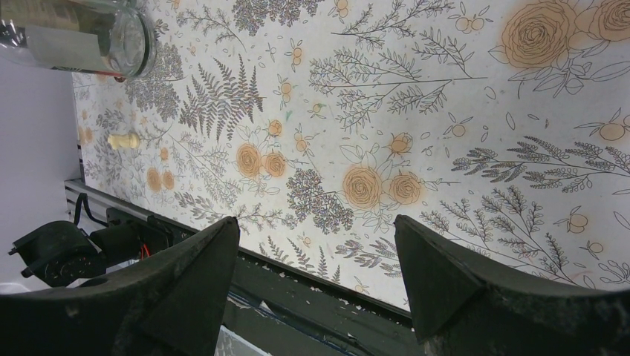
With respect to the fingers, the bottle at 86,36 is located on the left.
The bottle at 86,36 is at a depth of 39.2 centimetres.
